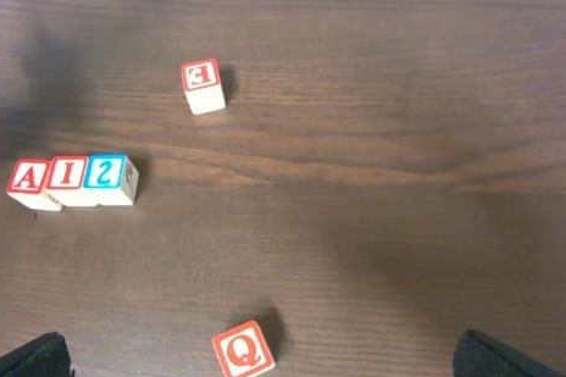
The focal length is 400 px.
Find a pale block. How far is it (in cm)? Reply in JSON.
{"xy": [111, 175], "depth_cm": 29.7}
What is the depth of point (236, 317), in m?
0.279
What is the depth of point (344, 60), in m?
0.357
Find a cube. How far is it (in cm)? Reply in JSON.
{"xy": [201, 79], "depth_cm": 32.5}
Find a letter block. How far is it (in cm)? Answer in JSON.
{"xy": [66, 188], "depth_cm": 29.6}
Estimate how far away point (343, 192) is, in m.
0.308
